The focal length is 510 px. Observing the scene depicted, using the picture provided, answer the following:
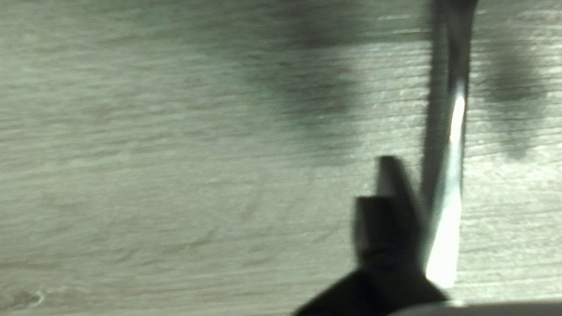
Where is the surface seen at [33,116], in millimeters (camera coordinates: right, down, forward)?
(-71, -12, 149)

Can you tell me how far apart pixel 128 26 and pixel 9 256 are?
9.9cm

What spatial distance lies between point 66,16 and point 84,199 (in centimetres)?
6.0

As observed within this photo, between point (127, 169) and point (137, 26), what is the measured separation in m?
0.05

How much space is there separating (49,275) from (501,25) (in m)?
0.17

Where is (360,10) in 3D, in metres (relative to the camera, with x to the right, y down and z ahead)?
(0.021, -0.039, 0.135)

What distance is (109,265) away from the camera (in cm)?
18.3

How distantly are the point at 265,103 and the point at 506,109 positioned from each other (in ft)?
0.24

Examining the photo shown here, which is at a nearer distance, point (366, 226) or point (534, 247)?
point (366, 226)

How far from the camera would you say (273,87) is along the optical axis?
5.78 inches

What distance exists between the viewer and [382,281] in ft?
0.34

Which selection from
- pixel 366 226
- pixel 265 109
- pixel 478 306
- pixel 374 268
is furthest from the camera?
pixel 265 109

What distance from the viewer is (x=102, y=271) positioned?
18.4 cm

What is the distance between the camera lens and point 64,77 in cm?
14.3

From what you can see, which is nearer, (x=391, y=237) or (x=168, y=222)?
(x=391, y=237)

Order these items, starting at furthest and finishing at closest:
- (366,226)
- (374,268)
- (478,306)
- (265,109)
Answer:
1. (265,109)
2. (366,226)
3. (374,268)
4. (478,306)

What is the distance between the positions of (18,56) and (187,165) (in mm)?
55

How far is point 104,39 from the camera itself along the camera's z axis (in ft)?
0.45

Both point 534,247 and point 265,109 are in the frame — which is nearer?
point 265,109

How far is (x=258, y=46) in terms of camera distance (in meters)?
0.14

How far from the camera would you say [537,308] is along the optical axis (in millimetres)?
77

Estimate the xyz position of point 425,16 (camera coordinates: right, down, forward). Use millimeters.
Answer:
(39, -38, 137)

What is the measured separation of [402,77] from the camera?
0.15m
